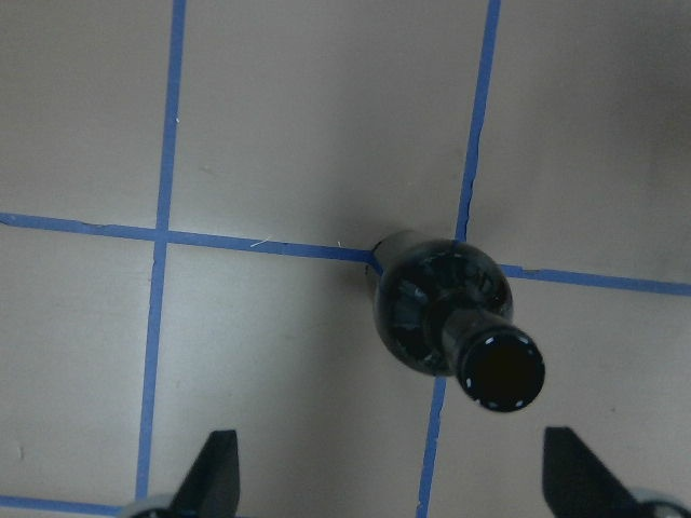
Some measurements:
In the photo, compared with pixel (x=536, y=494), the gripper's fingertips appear higher.
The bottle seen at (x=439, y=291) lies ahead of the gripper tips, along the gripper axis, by 8 cm.
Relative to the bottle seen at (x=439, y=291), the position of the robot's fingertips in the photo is lower.
